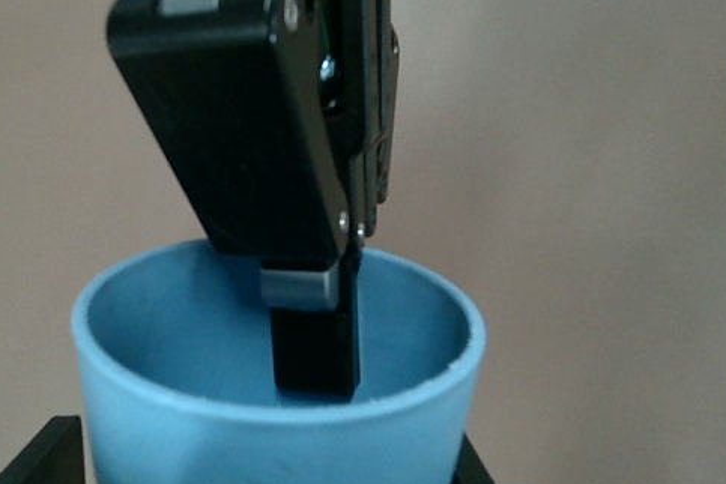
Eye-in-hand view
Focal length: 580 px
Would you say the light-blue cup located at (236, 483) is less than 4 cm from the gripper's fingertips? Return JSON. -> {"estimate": false}
